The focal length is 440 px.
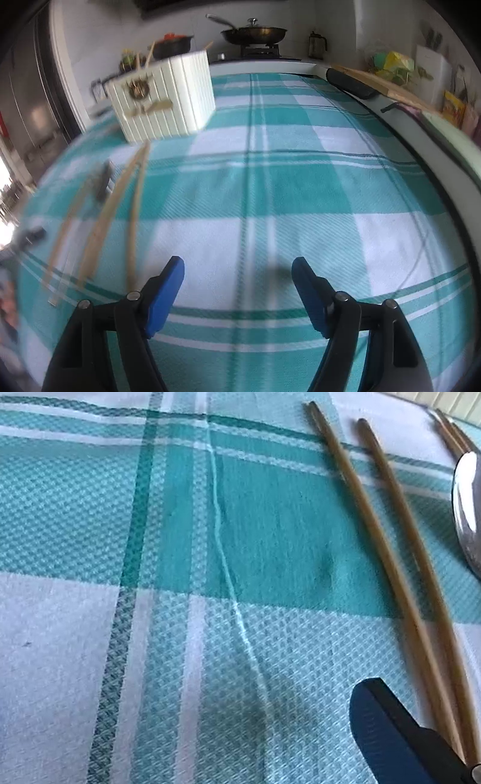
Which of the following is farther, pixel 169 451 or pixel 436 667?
pixel 169 451

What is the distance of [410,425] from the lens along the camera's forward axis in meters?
0.245

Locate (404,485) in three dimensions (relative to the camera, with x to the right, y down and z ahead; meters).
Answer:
(0.083, -0.049, 0.205)

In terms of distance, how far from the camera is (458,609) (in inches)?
6.60

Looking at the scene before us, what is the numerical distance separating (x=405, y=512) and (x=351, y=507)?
2.7 centimetres

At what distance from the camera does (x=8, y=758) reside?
0.318 feet

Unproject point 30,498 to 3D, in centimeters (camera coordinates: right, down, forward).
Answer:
(-7.5, -3.2, 14.4)

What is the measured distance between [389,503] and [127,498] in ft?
0.387

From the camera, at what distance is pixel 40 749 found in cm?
10.1

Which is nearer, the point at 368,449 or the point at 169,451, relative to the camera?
the point at 169,451

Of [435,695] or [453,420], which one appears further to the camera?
[453,420]

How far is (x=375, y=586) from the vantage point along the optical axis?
0.533 feet

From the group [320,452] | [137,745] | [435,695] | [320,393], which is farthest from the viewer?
[320,393]

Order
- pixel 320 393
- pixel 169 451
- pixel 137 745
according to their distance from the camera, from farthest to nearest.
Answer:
pixel 320 393 → pixel 169 451 → pixel 137 745

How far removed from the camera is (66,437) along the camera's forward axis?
0.546ft

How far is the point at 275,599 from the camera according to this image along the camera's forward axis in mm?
148

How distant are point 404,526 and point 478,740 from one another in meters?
0.097

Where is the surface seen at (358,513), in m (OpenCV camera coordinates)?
(0.051, -0.031, 0.183)

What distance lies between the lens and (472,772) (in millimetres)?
75

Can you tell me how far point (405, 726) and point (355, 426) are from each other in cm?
17.9

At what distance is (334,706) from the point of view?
0.131 meters

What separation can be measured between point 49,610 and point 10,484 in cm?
5.8

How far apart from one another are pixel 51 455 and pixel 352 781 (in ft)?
0.523
